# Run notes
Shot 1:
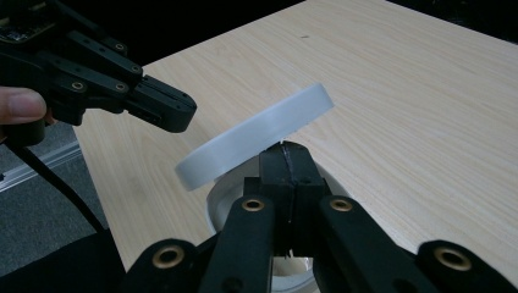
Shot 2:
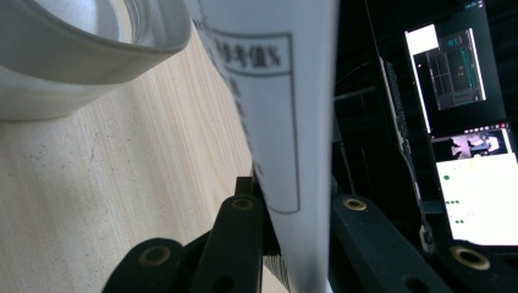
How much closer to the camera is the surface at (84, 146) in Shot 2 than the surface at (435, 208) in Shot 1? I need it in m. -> 0.074 m
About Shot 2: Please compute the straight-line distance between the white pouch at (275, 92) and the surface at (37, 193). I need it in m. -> 0.166 m
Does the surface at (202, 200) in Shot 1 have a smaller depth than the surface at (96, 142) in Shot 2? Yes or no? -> no
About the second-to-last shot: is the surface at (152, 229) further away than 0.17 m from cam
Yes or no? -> yes
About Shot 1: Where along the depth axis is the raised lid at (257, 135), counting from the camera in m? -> 0.094 m
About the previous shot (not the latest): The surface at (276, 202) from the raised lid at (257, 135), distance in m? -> 0.026 m
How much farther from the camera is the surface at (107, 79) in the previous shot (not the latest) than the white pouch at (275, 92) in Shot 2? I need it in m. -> 0.114 m
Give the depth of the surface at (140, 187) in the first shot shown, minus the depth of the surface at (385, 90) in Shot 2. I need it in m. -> -0.938 m
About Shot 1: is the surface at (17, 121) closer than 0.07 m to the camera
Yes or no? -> no
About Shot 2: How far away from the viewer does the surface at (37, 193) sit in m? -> 0.146 m
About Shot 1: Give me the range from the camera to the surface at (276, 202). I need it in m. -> 0.081 m
